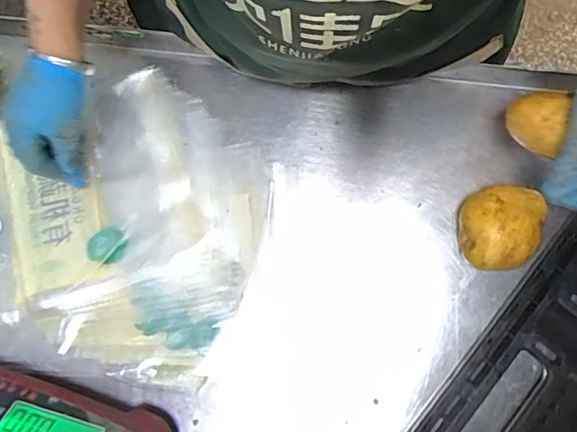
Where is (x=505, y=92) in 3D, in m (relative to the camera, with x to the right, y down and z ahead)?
(0.223, -0.126, 0.471)

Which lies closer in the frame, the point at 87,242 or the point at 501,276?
the point at 501,276

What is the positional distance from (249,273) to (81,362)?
6.73 inches

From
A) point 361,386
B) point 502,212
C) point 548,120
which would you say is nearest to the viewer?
point 548,120

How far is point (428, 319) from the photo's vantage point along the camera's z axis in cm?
46.2

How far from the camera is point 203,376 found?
1.568 feet

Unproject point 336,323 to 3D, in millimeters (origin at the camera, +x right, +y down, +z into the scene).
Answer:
(47, 97, 475)

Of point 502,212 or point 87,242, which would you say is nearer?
point 502,212

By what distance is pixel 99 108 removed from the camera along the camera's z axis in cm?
49.8

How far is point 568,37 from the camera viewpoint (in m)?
1.253

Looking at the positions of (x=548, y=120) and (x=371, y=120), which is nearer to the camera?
(x=548, y=120)

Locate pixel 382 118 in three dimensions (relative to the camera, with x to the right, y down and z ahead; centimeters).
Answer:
(9.9, -10.2, 49.1)

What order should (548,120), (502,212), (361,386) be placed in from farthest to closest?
1. (361,386)
2. (502,212)
3. (548,120)

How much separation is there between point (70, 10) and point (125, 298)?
0.269m

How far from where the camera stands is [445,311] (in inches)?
18.07

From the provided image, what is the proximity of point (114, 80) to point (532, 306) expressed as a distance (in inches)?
18.41

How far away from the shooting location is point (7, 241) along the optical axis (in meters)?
0.508

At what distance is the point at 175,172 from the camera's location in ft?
1.661

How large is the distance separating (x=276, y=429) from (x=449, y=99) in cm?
35.2

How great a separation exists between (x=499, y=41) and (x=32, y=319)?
0.504 m

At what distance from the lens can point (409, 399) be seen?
453mm

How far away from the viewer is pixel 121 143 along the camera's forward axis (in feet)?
1.702

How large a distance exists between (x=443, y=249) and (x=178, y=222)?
0.260 meters
